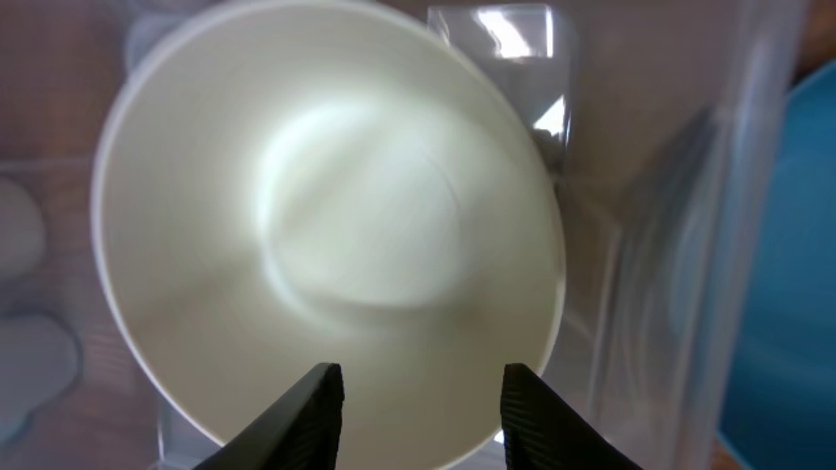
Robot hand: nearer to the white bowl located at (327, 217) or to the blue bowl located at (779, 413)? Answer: The nearer one: the white bowl.
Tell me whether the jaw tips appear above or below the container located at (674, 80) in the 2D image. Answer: In the 2D image, the jaw tips are below the container located at (674, 80).
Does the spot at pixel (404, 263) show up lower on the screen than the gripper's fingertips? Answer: No.
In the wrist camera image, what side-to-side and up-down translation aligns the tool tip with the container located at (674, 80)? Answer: About 11.2 cm right and 5.6 cm up.
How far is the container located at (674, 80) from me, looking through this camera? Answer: The camera is 18.2 cm from the container located at (674, 80).
